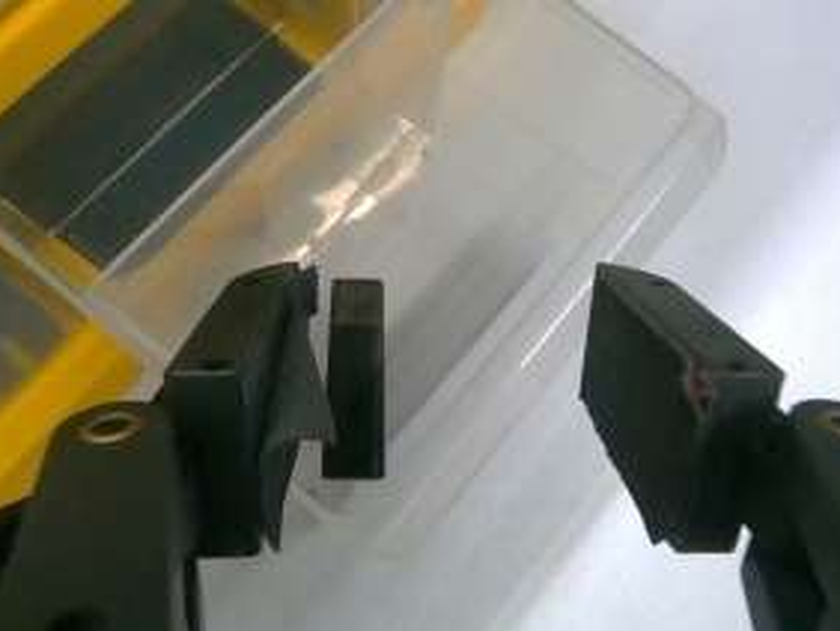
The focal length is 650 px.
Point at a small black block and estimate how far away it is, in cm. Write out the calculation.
Position in the image: (355, 376)
Edges: (354, 281), (354, 477)
Size in pixels = 477 − 281 = 196 px
True size ≈ 5.8 cm
Distance = focal length × true size ÷ size in pixels = 650 × 5.8 ÷ 196 = 19.2 cm
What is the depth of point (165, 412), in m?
0.080
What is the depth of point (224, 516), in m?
0.085
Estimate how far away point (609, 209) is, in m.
0.238
